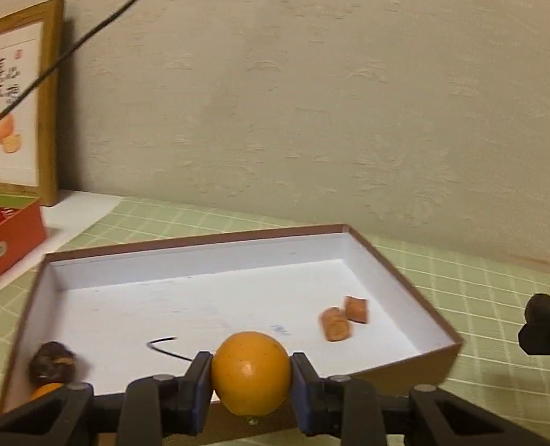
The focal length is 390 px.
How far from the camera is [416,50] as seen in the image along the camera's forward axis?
1.435 feet

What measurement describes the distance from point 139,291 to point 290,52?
13.73 inches

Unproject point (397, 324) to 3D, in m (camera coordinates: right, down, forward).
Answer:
(0.116, 0.093, 0.346)

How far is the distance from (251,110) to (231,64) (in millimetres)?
71

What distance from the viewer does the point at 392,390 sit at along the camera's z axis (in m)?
0.256

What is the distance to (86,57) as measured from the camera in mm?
555

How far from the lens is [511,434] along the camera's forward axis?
2.47 inches

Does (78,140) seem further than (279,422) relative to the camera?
Yes

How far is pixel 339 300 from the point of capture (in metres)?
0.380

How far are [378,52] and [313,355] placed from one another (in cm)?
37.0

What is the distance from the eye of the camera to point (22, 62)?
525mm

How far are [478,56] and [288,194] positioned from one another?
32.8 centimetres

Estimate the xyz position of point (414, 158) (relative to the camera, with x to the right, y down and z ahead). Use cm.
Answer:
(18.3, -8.8, 49.2)

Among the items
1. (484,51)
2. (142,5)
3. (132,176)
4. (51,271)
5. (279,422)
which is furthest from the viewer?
(132,176)

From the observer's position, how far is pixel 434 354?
9.95 inches

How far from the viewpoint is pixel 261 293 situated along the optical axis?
0.383m

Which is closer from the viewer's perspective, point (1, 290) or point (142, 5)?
point (1, 290)

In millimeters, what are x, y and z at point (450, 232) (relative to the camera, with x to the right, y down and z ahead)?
(246, 8, 512)

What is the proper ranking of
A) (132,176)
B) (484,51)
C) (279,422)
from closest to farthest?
(279,422)
(484,51)
(132,176)

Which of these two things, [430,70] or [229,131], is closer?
[430,70]

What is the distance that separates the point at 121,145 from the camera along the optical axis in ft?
1.971

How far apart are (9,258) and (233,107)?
1.170 ft

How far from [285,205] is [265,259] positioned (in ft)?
0.522
